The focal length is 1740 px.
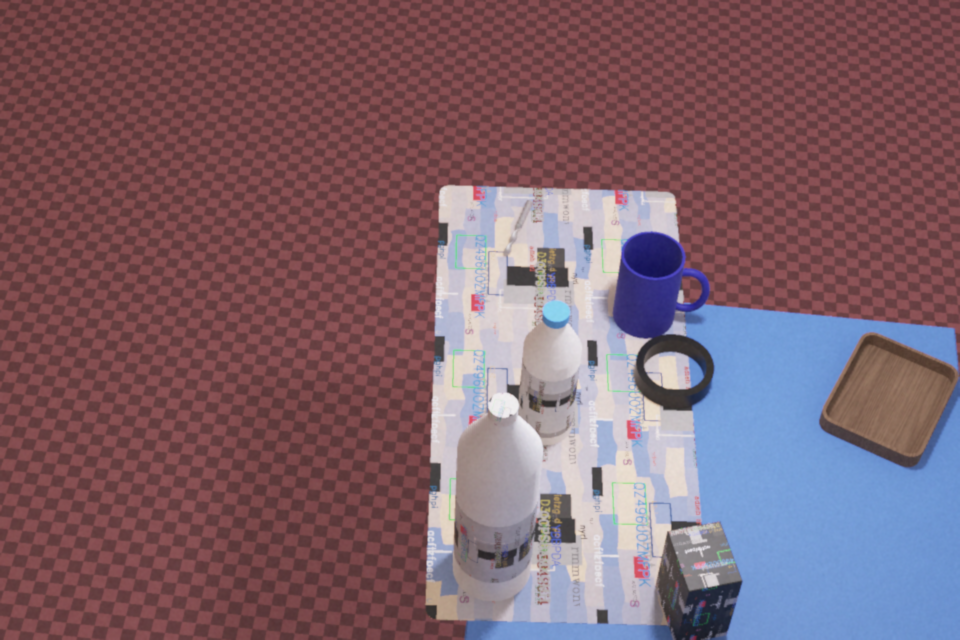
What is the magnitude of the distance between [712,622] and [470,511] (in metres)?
0.300

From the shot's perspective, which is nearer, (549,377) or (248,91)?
(549,377)

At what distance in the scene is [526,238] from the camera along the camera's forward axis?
2267 millimetres

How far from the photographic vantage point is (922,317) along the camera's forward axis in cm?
343.1

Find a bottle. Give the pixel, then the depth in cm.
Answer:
[550,375], 195.6 cm

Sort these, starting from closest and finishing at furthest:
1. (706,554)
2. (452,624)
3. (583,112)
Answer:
(706,554)
(452,624)
(583,112)

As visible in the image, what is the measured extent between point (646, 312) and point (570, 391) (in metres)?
0.190

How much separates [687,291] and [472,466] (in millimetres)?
1765

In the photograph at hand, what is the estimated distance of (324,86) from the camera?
378.4cm

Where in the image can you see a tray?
[888, 399]

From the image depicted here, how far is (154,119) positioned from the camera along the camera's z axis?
370.5 cm

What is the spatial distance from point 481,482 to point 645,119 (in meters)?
2.118

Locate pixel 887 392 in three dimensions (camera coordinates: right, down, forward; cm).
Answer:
(49.8, 8.9, 212.6)

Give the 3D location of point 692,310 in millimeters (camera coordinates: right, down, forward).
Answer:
(264, -12, 2161)

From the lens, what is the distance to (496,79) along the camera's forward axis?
3.815 metres

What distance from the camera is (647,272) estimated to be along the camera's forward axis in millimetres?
2184

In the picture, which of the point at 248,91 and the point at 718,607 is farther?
the point at 248,91

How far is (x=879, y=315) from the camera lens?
3431 mm

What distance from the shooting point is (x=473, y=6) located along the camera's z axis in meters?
3.963
